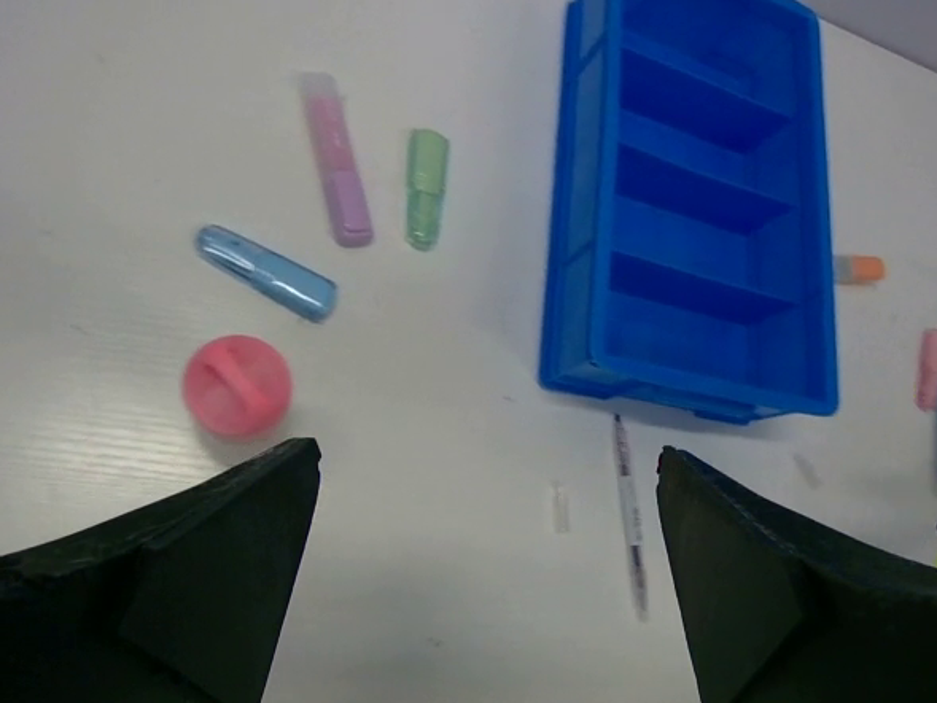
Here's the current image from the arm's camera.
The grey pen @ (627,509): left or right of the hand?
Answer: right
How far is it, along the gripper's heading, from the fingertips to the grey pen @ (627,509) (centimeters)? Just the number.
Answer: 13.3
